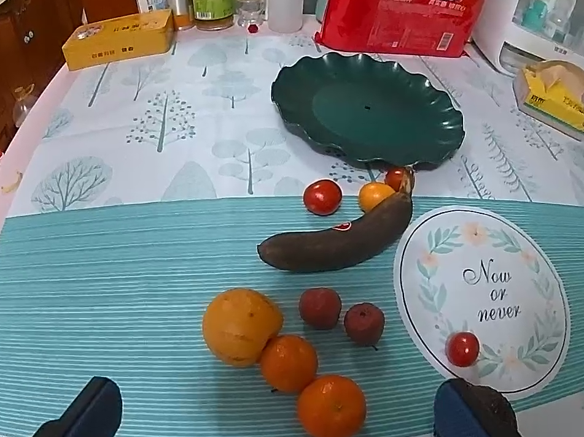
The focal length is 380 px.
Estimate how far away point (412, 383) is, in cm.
26.7
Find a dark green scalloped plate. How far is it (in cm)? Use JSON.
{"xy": [362, 106], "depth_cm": 42.9}
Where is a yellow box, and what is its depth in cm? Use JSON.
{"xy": [134, 35], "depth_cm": 47.7}
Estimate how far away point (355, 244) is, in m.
0.296
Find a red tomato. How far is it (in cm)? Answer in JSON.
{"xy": [322, 198], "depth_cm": 32.7}
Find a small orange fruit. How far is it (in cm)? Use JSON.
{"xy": [287, 361], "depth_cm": 24.1}
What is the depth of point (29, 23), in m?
1.225
